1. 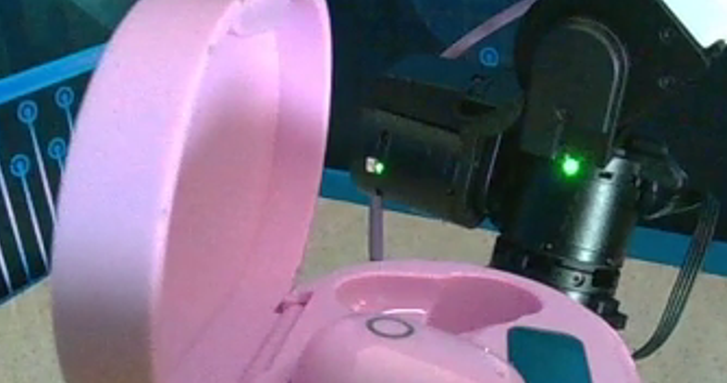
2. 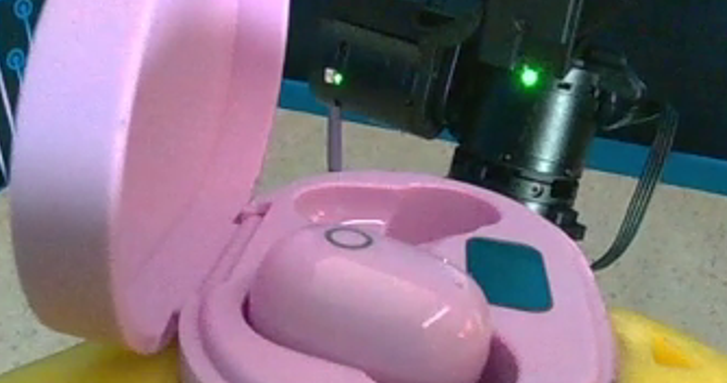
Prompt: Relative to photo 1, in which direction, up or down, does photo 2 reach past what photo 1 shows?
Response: Down

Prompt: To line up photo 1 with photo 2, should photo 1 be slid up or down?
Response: Up

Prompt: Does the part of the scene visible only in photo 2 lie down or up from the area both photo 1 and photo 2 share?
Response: Down

